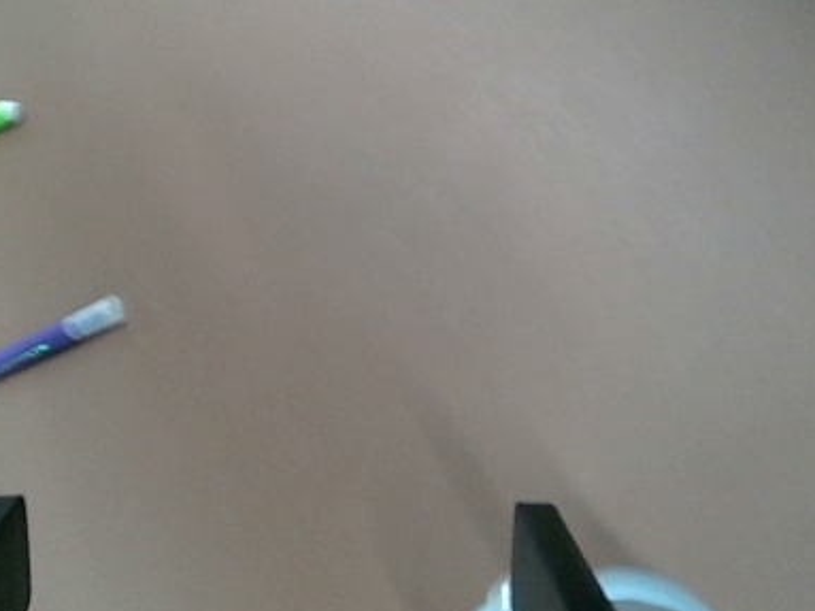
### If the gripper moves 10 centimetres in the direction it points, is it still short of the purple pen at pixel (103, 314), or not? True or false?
true

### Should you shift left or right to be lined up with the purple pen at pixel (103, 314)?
left

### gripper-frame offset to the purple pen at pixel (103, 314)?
12.1 centimetres left, 3.2 centimetres down, 31.8 centimetres forward

